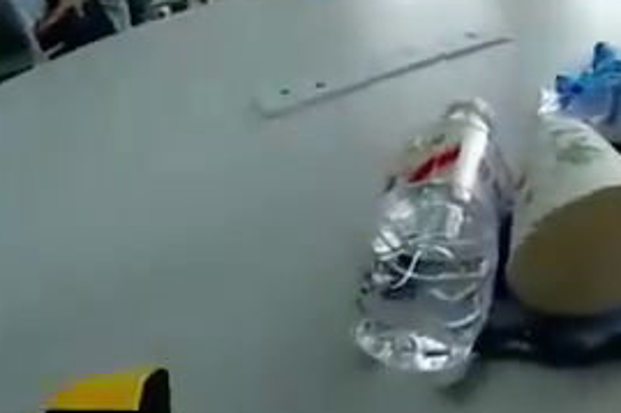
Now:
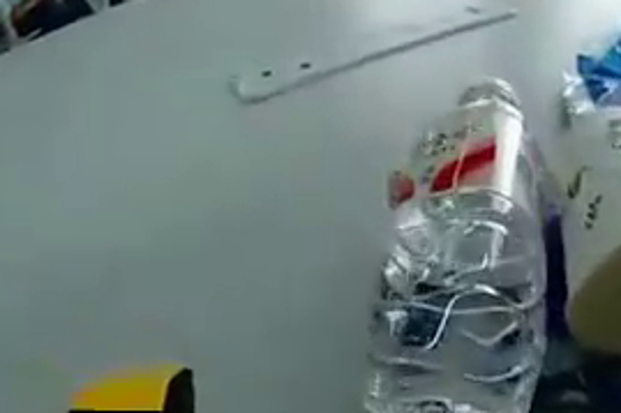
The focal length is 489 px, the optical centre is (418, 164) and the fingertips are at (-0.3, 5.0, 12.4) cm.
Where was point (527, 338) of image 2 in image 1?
[478, 296]
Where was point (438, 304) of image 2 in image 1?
[412, 269]
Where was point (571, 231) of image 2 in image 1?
[515, 218]
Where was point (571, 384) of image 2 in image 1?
[515, 335]
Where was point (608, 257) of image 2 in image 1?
[528, 234]
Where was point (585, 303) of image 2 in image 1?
[518, 272]
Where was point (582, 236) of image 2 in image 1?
[519, 220]
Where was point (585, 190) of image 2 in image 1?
[527, 184]
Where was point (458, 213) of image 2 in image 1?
[429, 200]
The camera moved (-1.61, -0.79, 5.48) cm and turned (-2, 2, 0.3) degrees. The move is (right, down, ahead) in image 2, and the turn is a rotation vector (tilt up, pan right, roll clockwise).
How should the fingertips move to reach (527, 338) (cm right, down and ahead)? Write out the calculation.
Match in image 1: (478, 296)
Lens distortion: large, but it has little effect on this depth
With the camera's turn undone = (478, 296) rotated by (2, -2, -0.3) degrees = (461, 277)
Shift in x = 461 − 527 = -66 px
Pixels from centre = 461 − 418 = 43 px
Depth = (focal length × move right − pixels from centre × move ahead) / shift = (489 × (-1.61) − 43 × 5.48) / (-66) = (-787.29 − 235.64) / (-66) = -1022.93 / (-66) = 15.5 cm
Right of the camera ≈ 3.7 cm
Down from the camera ≈ 5.9 cm
From the fingertips = (right, down, depth) − fingertips = (3.7, 5.9, 15.5) − (-0.3, 5.0, 12.4) = (4.0, 0.9, 3.1) cm
Between the fingers? no
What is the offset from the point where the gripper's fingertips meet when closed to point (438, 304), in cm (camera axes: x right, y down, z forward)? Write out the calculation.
Match in image 1: (412, 269)
Lens distortion: small
With the camera's turn undone = (412, 269) rotated by (2, -2, -0.3) degrees = (396, 251)
Shift in y = 251 − 304 = -53 px
Pixels from centre = 251 − 164 = 87 px
Depth = (focal length × move down − pixels from centre × move ahead) / shift = (489 × (-0.79) − 87 × 5.48) / (-53) = (-386.31 − 476.76) / (-53) = -863.07 / (-53) = 16.3 cm
Right of the camera = (x − centre x) × depth / focal length = (438 − 418) × 16.3 / 489 = 0.7 cm
Down from the camera = (y − centre y) × depth / focal length = (304 − 164) × 16.3 / 489 = 4.7 cm
From the fingertips = (right, down, depth) − fingertips = (0.7, 4.7, 16.3) − (-0.3, 5.0, 12.4) = (1.0, -0.3, 3.9) cm
Between the fingers? no
